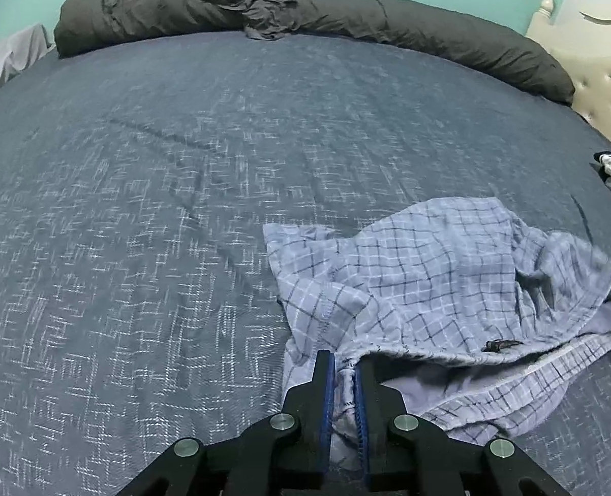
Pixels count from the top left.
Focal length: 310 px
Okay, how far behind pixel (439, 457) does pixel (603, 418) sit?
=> about 8.0 centimeters
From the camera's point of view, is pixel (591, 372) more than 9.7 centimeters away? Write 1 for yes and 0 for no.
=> 1
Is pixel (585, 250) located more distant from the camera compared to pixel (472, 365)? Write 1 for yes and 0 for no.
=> 1
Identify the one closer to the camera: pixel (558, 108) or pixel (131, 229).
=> pixel (131, 229)
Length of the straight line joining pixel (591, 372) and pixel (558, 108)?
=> about 106.1 centimeters
